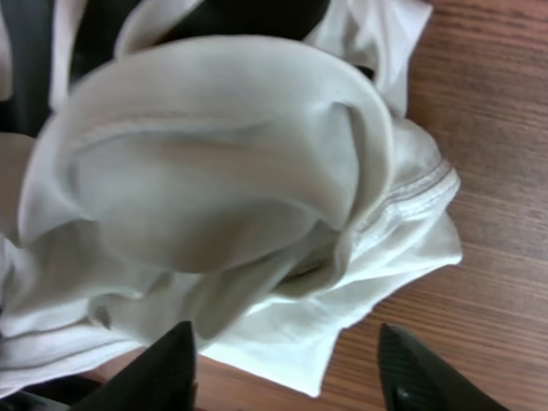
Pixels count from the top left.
Looking through the camera, the surface at (451, 126) is about 5 in away.
The surface at (538, 355) lies at roughly 7 in from the camera.
Of the surface at (307, 180) and the surface at (311, 341), the more distant from the viewpoint is the surface at (311, 341).
The camera sees the surface at (499, 295) at a depth of 7 in.
The camera's distance to the surface at (102, 335) comes out to 6 in.
distance from the surface at (538, 355) to the surface at (102, 335) is roughly 8 in
